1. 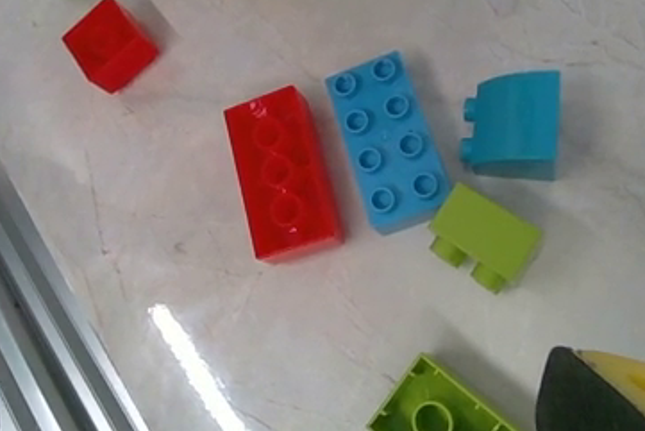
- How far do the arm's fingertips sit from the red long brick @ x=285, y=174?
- Approx. 18.3 cm
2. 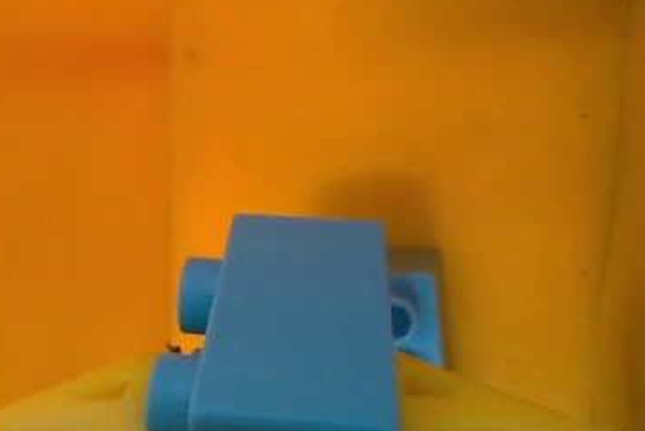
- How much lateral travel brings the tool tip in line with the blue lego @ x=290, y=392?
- Right: 0.2 cm
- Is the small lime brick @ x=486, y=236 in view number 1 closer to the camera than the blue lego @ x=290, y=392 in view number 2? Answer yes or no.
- No
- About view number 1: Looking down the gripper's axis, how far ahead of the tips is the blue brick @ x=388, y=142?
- Approx. 16.6 cm
